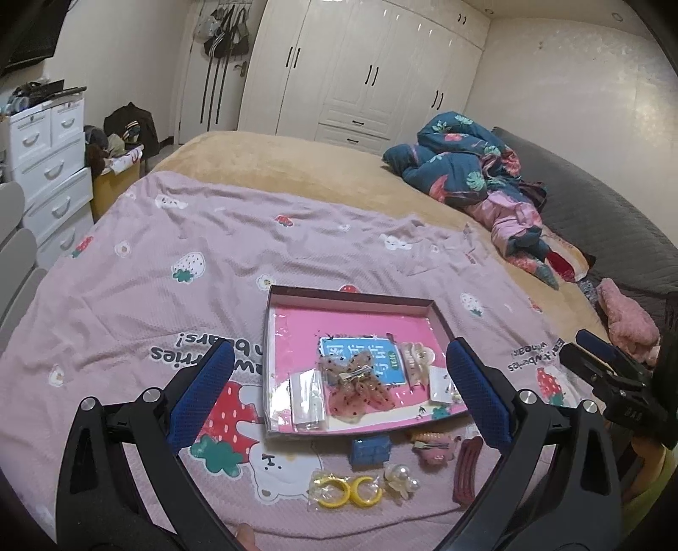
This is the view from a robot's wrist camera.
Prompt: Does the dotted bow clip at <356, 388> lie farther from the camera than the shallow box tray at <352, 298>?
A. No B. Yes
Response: A

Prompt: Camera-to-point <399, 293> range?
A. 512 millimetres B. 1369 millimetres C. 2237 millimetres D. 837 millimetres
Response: A

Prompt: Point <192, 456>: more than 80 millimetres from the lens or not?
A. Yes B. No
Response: A

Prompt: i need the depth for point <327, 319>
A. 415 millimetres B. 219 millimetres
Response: A

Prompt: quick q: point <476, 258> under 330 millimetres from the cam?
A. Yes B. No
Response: B

